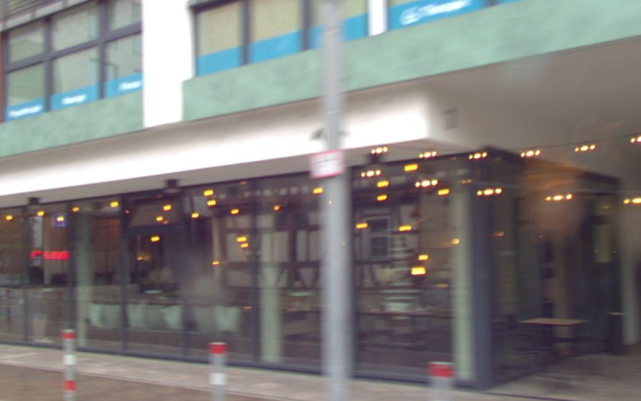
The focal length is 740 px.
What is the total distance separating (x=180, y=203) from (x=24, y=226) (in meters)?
6.94

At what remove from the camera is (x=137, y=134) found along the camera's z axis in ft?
32.1

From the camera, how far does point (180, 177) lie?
33.8ft

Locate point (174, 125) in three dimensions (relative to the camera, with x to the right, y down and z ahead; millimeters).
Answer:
(-1854, -922, 9374)

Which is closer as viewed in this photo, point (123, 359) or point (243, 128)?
point (243, 128)

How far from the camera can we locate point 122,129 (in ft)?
31.4

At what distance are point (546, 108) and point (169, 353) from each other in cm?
664

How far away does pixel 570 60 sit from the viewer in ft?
23.2

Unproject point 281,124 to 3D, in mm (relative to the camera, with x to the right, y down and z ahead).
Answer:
(-450, -834, 8453)

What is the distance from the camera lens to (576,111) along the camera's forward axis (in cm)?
941

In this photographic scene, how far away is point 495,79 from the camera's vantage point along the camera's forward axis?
7.80 m

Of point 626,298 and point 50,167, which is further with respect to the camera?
point 626,298

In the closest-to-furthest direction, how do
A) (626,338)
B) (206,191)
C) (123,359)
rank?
(123,359) → (206,191) → (626,338)

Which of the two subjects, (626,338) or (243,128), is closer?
(243,128)

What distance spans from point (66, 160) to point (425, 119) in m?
5.63

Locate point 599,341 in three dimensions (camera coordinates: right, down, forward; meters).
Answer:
(4.14, 2.04, 11.19)

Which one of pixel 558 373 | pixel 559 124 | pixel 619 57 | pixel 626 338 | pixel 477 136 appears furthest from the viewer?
pixel 626 338

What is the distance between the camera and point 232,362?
1029cm

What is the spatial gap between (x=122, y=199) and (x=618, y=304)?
8.41 metres

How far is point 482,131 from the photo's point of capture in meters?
8.42

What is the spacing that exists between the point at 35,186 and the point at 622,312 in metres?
8.98

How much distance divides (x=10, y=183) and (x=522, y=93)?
7.71 m

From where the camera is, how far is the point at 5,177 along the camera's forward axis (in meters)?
11.5
